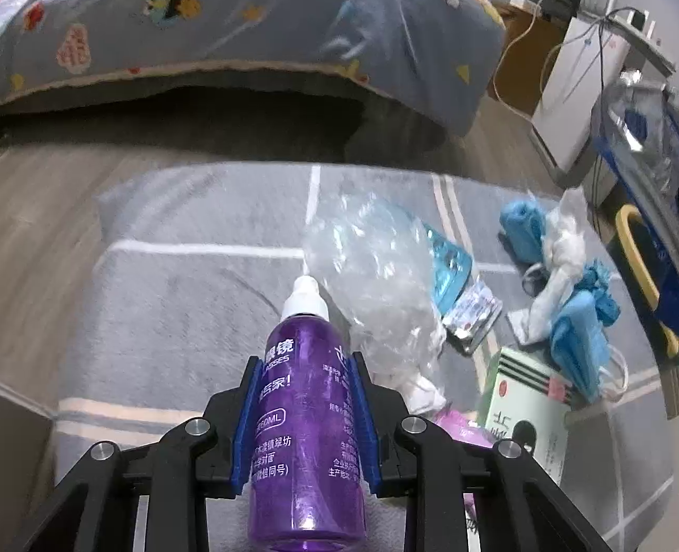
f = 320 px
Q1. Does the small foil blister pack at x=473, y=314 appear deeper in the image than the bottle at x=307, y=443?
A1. Yes

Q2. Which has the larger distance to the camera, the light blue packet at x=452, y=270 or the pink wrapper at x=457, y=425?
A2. light blue packet

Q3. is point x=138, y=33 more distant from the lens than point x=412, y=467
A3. Yes

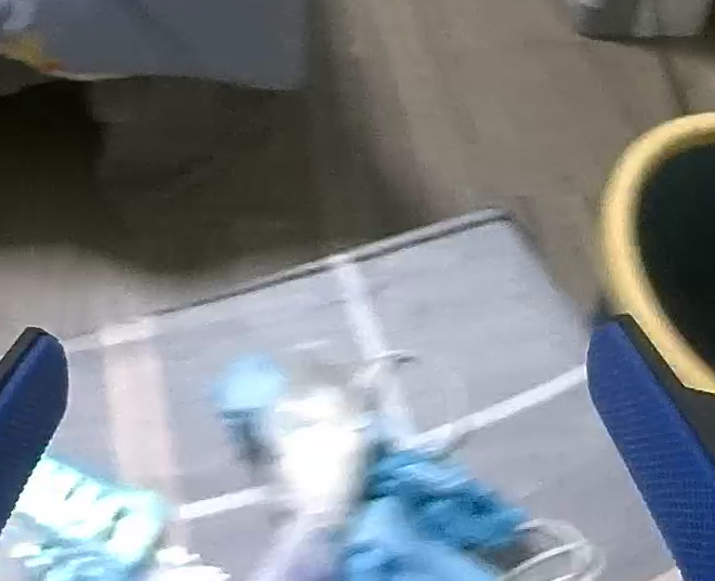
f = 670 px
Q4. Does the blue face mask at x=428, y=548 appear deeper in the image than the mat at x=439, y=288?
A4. No

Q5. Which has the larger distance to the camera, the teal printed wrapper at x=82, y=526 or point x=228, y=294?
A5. point x=228, y=294

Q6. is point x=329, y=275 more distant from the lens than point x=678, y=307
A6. No

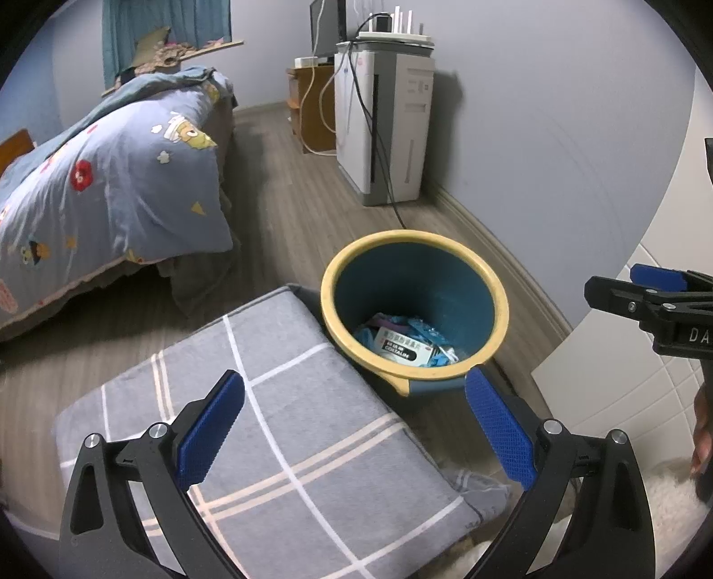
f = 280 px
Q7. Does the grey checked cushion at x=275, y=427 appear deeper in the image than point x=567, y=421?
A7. No

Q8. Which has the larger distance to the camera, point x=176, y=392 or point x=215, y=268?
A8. point x=215, y=268

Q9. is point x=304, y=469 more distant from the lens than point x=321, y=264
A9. No

